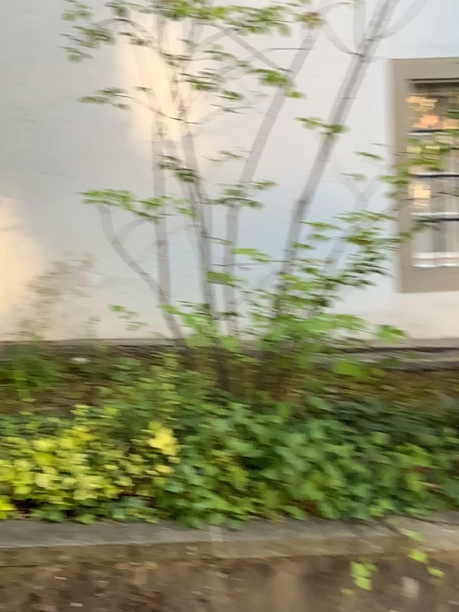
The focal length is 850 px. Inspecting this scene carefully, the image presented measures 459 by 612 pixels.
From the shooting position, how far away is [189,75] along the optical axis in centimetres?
327

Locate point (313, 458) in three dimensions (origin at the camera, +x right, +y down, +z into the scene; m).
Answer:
(0.24, 0.44, 2.57)

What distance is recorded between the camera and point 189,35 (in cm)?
325

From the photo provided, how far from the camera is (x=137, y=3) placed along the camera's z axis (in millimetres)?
3083

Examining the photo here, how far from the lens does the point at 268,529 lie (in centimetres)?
233

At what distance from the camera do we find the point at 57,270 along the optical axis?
488 centimetres

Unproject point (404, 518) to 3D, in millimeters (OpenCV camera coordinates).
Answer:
(468, 567, 2385)

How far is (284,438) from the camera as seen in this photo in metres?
2.60

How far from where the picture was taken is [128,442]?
8.40ft

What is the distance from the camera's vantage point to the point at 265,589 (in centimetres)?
232

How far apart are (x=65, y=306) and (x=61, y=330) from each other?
0.46 ft

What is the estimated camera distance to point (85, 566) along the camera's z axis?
88.4 inches

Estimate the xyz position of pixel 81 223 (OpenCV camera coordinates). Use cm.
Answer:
(-85, -48, 482)
